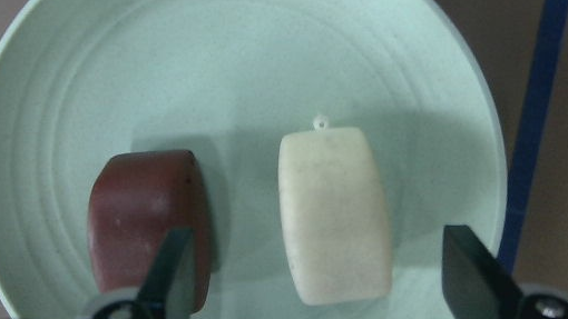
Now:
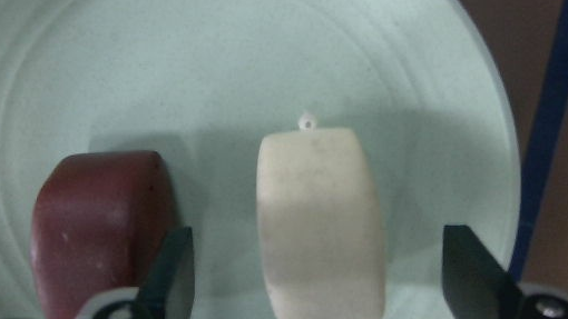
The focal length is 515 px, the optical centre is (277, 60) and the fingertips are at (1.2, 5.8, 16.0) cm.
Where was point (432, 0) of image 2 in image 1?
[425, 15]
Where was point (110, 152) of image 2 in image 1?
[150, 152]
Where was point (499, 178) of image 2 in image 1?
[489, 170]
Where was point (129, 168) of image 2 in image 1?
[168, 165]
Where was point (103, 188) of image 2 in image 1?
[146, 182]
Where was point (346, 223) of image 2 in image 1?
[356, 207]
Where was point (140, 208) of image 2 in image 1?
[180, 198]
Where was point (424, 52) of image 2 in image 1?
[421, 61]
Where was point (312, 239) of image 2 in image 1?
[327, 220]
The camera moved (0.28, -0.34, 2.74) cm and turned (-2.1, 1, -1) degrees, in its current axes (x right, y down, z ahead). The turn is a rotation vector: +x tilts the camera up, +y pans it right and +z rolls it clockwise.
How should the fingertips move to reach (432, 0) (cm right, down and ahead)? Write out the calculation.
Match in image 1: (425, 15)
Lens distortion: small
With the camera's turn undone = (425, 15) rotated by (2.1, -1, 1) degrees = (417, -1)
Disparity in x = 417 − 432 = -15 px
Pixels from centre = 417 − 277 = 140 px
Depth = (focal length × move right − pixels from centre × move ahead) ÷ disparity = (515 × 0.28 − 140 × 2.74) ÷ (-15) = (144.2 − 383.6) ÷ (-15) = -239.4 ÷ (-15) = 16.0 cm
Right of the camera = (x − centre x) × depth ÷ focal length = (432 − 277) × 16.0 ÷ 515 = 4.8 cm
Down from the camera = (y − centre y) × depth ÷ focal length = (0 − 60) × 16.0 ÷ 515 = -1.9 cm
Offset = (right, down, depth) − fingertips = (4.8, -1.9, 16.0) − (1.2, 5.8, 16.0) = (3.6, -7.7, 0.0) cm
Between the fingers? no
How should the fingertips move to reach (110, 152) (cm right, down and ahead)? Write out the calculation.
Match in image 1: (150, 152)
Lens distortion: small
With the camera's turn undone = (150, 152) rotated by (2.1, -1, 1) degrees = (140, 131)
Disparity in x = 140 − 110 = 30 px
Pixels from centre = 140 − 277 = -137 px
Depth = (focal length × move right − pixels from centre × move ahead) ÷ disparity = (515 × 0.28 − (-137) × 2.74) ÷ 30 = (144.2 − (-375.38)) ÷ 30 = 519.58 ÷ 30 = 17.3 cm
Right of the camera = (x − centre x) × depth ÷ focal length = (110 − 277) × 17.3 ÷ 515 = -5.6 cm
Down from the camera = (y − centre y) × depth ÷ focal length = (152 − 60) × 17.3 ÷ 515 = 3.1 cm
Offset = (right, down, depth) − fingertips = (-5.6, 3.1, 17.3) − (1.2, 5.8, 16.0) = (-6.8, -2.7, 1.3) cm
Between the fingers? no
